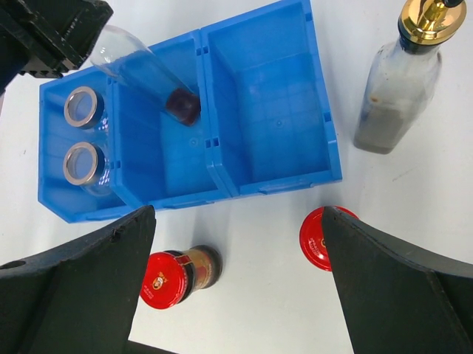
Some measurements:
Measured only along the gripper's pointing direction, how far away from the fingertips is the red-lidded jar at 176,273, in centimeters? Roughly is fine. The red-lidded jar at 176,273: 5 centimeters.
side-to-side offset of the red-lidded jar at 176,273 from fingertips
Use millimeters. Should be 73 millimeters to the left.
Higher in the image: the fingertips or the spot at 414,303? The fingertips are higher in the image.
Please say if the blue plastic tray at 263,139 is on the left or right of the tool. The blue plastic tray at 263,139? right.
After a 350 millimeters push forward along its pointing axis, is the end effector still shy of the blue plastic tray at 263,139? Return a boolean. false
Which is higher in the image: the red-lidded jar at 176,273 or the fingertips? The fingertips are higher in the image.
